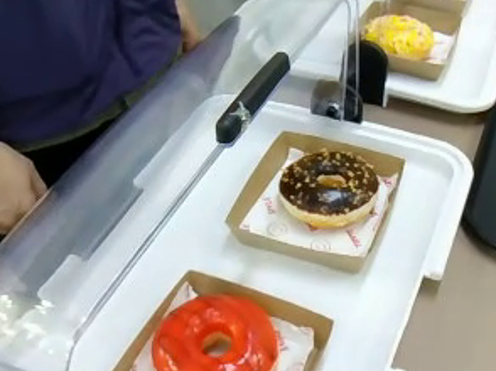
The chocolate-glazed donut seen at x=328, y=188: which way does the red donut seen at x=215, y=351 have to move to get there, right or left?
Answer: Right.
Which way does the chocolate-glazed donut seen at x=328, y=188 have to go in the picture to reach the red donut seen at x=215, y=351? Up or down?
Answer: Down.
